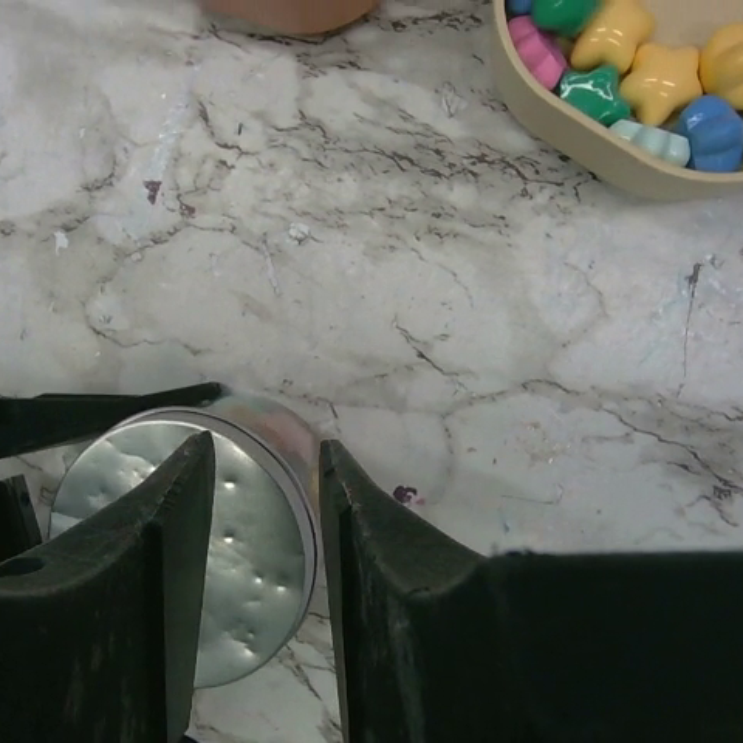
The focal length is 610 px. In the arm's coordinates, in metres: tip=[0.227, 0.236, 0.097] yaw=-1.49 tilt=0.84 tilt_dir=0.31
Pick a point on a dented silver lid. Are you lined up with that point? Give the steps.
Dented silver lid: at (263, 545)
Where the gripper would land if lowered straight down: (329, 414)
Gap right in the picture ≈ -0.006 m
Gap up in the picture ≈ -0.030 m
Picture right, in the arm's axes = (cos(yaw), sin(yaw)) = (cos(-1.49), sin(-1.49)) = (0.081, -0.997)
Picture up, in the arm's axes = (-sin(yaw), cos(yaw)) = (0.997, 0.081)
Move = gap right × picture right + gap up × picture up = -0.006 × (0.081, -0.997) + (-0.030) × (0.997, 0.081) = (-0.030, 0.004) m
New position = tip + move = (0.227, 0.236) + (-0.030, 0.004) = (0.197, 0.240) m
Length of the move = √((-0.030)² + 0.004²) = 0.030 m
Lined up (within 0.02 m)? 0.030 ≥ 0.02, so no
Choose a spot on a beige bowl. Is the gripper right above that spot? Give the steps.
Beige bowl: at (556, 124)
Where the gripper would land if lowered straight down: (329, 414)
Gap right in the picture ≈ 0.074 m
Gap up in the picture ≈ 0.088 m
Picture right, in the arm's axes = (cos(yaw), sin(yaw)) = (cos(-1.49), sin(-1.49)) = (0.081, -0.997)
Picture up, in the arm's axes = (-sin(yaw), cos(yaw)) = (0.997, 0.081)
Move = gap right × picture right + gap up × picture up = 0.074 × (0.081, -0.997) + 0.088 × (0.997, 0.081) = (0.094, -0.067) m
New position = tip + move = (0.227, 0.236) + (0.094, -0.067) = (0.321, 0.169) m
Length of the move = √(0.094² + (-0.067)²) = 0.115 m
Lined up (within 0.02 m)? 0.115 ≥ 0.02, so no
